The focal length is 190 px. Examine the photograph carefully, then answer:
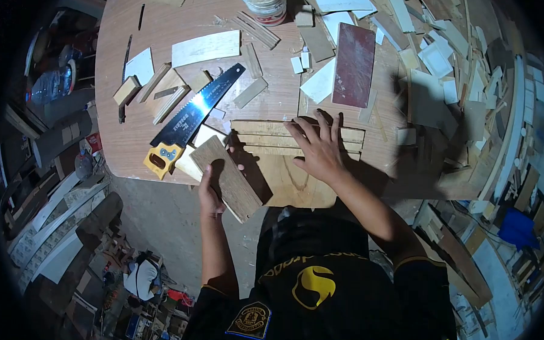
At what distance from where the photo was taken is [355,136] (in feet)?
1.455

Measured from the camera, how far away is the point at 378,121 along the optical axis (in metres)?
0.437

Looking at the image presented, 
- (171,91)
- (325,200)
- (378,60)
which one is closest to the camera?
(378,60)

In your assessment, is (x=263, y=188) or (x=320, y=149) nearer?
(x=320, y=149)

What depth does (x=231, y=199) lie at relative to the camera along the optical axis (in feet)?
1.461

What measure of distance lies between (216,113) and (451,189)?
3.084 feet

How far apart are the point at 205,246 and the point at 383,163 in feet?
1.787

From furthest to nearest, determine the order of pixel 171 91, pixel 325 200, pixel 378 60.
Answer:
pixel 325 200, pixel 171 91, pixel 378 60

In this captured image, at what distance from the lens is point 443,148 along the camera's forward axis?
427 millimetres

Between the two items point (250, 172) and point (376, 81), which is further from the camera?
point (250, 172)

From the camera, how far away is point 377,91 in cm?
40.2

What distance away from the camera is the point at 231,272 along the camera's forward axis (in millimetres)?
401

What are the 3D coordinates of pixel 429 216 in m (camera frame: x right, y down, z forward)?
(1.593, 0.461, 1.340)

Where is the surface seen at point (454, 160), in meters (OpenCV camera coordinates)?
(0.678, -0.048, 0.440)

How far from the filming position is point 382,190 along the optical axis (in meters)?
0.524

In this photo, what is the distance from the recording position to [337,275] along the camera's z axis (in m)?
0.920

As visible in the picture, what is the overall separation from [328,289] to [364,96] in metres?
0.424

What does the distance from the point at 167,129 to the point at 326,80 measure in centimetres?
44.9

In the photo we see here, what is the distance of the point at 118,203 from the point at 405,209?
130.12 inches

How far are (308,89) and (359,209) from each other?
30.3 centimetres

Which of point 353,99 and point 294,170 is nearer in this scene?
point 353,99

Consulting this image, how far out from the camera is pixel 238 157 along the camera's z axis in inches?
20.22

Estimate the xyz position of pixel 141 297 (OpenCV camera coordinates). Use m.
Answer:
(-1.724, 1.596, 1.527)
